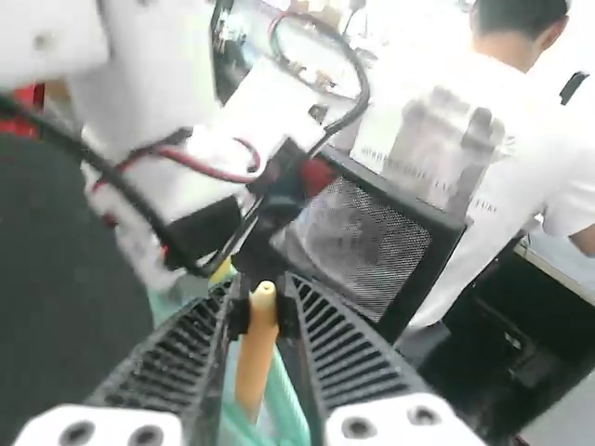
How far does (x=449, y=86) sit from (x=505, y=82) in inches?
3.20

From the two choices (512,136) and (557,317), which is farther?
(557,317)

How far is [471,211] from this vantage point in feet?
2.212

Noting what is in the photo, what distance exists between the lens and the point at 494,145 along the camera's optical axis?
63.1 cm

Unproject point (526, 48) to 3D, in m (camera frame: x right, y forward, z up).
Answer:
(0.374, 0.676, 0.270)

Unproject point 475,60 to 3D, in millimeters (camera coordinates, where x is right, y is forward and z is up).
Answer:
(280, 647, 240)

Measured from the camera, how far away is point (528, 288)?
1.268 metres

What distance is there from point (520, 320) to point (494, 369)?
0.669 ft

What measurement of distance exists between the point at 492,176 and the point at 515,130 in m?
0.072

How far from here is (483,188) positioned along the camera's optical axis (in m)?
0.655

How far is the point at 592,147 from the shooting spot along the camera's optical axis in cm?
59.9

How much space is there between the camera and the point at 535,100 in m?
0.624

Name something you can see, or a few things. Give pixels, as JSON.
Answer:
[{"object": "pen", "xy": [256, 345]}]

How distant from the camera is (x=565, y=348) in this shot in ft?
4.219

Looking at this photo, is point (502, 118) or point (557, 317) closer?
point (502, 118)

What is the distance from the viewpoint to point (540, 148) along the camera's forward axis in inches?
24.14

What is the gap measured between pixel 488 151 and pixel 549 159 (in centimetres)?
8.3
